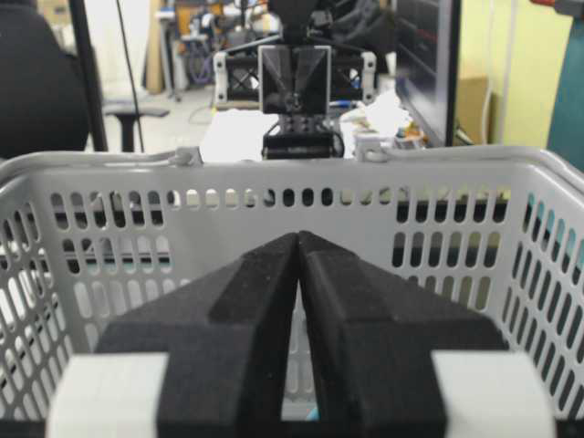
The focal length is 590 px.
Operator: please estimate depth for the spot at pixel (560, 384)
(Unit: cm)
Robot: About 32.2 cm from the camera.
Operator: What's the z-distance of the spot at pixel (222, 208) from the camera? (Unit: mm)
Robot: Roughly 388 mm.
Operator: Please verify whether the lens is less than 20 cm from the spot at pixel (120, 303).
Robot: No.
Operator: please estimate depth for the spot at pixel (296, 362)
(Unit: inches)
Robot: 16.5 in.
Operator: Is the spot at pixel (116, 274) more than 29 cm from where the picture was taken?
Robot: Yes.
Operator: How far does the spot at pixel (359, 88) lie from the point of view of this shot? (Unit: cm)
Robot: The depth is 53.1 cm.
